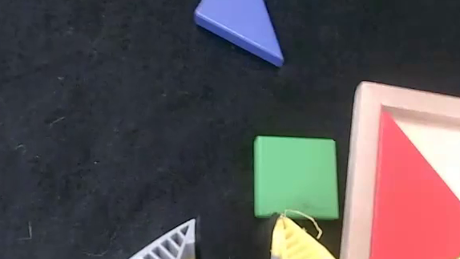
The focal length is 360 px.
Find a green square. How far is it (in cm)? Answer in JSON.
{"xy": [296, 177], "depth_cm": 15.5}
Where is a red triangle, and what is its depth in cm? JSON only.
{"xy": [417, 220], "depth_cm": 15.4}
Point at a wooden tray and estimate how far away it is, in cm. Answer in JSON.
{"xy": [356, 171], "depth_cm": 15.8}
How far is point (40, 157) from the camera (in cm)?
16.0
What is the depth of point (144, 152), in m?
0.163
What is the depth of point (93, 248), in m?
0.153
